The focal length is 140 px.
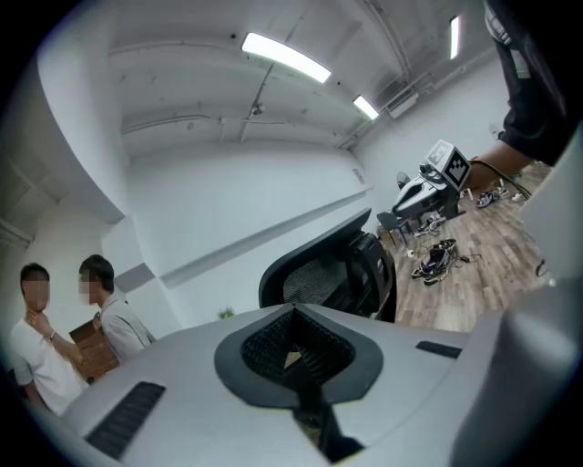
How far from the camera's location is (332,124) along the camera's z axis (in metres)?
3.398

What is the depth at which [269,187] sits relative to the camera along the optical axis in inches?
100.69

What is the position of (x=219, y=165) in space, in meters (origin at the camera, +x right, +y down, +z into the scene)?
(-1.313, -1.211, 2.162)

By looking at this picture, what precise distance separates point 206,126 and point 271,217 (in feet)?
6.787

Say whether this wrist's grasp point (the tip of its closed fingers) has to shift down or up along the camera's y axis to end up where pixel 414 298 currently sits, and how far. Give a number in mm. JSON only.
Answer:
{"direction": "down", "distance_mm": 843}

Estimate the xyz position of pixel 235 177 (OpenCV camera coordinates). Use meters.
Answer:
(-1.028, -0.991, 2.256)

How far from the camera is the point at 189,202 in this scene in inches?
70.12

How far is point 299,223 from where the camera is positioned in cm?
278.0

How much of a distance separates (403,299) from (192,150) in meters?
4.182

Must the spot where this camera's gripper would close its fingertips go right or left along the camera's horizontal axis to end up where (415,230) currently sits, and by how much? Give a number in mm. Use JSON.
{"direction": "right", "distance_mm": 3346}

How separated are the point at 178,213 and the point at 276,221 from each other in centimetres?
159.7

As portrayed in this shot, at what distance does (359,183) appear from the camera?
4.401 metres

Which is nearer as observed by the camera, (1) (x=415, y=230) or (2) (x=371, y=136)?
(1) (x=415, y=230)

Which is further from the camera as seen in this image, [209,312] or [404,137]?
[404,137]

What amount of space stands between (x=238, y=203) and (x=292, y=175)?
1442 mm

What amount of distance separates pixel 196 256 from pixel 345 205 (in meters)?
3.697

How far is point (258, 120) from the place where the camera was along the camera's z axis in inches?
91.21

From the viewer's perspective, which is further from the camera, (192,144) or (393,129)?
(393,129)

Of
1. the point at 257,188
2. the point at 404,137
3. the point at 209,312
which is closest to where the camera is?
the point at 209,312

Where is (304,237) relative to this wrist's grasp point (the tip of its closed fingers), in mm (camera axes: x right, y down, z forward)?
(226, 43, 2631)

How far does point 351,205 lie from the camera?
3.888 metres

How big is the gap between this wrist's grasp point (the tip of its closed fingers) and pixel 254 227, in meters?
2.206

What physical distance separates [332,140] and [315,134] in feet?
3.065

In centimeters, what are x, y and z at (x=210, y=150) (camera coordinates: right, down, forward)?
(-154.2, -154.0, 213.7)

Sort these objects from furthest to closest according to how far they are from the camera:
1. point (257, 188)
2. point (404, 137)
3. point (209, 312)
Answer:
point (404, 137) > point (257, 188) > point (209, 312)

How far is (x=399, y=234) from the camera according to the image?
11.050 ft

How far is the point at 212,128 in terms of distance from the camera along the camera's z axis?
1932 millimetres
